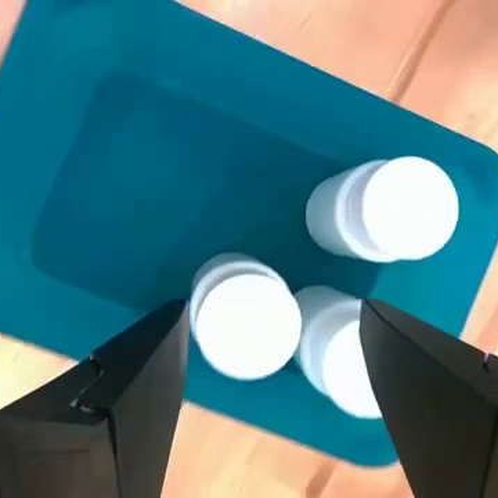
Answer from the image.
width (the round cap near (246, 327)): 0.03 m
